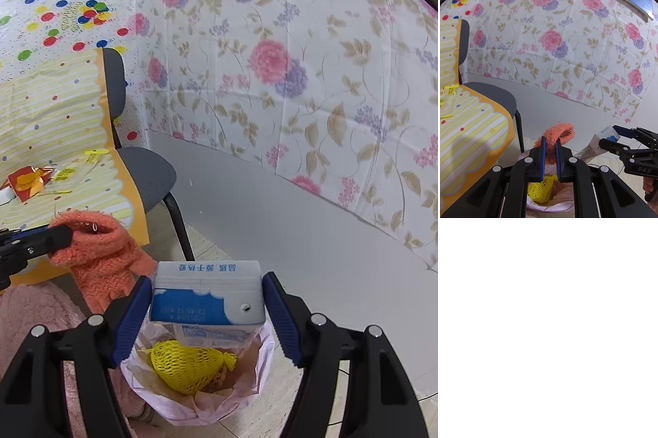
What's the distance to the surface at (349, 129) from the camera position?
=> Around 320 mm.
whether the surface at (113, 195) is farther from the viewer than the blue-and-white milk carton @ (208, 294)
=> Yes.
depth check: the surface at (253, 188) vs the surface at (52, 338), which is farther
=> The surface at (253, 188).
How far from the camera would you say the surface at (133, 318) is?
=> Around 81 mm.
I need to know which of the surface at (258, 105) and the surface at (361, 151) is farther from the camera.
=> The surface at (258, 105).
